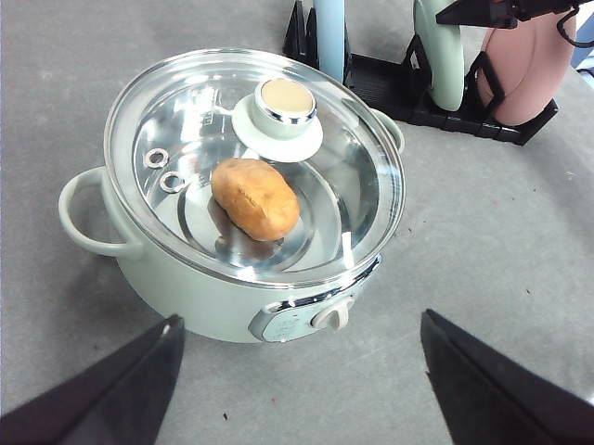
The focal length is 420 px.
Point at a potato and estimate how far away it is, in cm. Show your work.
Position in the image: (258, 201)
Opposite edges: (226, 160), (285, 234)
Apparent size = sqrt((285 - 226)**2 + (234 - 160)**2) = 95 px
Actual size ~ 8.9 cm
Distance from the camera = focal length * actual size / apparent size = 420 * 8.9 / 95 = 39.3 cm
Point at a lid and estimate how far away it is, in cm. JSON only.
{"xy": [172, 120], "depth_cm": 37.8}
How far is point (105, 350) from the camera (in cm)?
36.0
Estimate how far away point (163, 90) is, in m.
0.36
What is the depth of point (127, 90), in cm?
33.2
